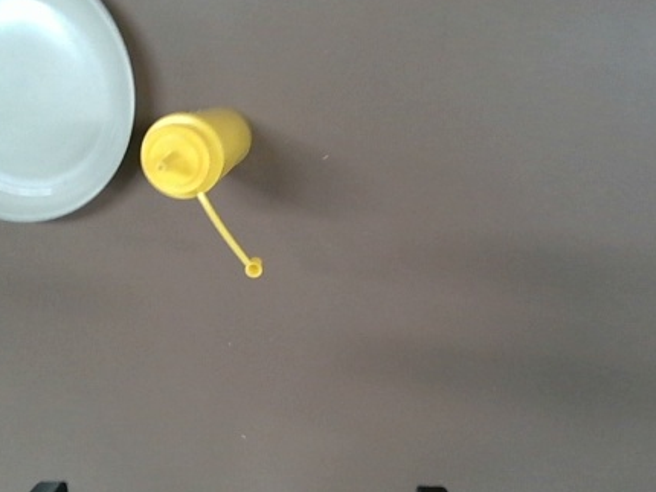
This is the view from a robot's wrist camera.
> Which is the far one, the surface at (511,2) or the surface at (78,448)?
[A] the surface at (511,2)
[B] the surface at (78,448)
B
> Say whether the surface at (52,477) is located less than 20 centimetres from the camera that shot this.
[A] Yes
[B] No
B
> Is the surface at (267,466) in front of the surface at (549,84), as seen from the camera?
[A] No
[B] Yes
A
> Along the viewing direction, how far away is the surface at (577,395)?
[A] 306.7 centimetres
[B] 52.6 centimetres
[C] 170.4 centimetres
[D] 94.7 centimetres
B
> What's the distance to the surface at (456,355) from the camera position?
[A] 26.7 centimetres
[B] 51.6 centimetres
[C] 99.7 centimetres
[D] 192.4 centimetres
B
